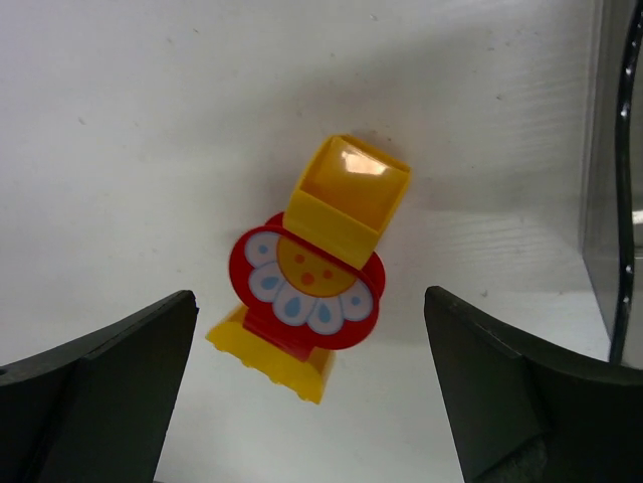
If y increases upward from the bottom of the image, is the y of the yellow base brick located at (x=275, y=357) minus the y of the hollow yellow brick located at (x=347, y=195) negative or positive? negative
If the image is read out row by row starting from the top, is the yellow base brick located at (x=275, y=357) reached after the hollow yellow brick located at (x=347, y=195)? yes
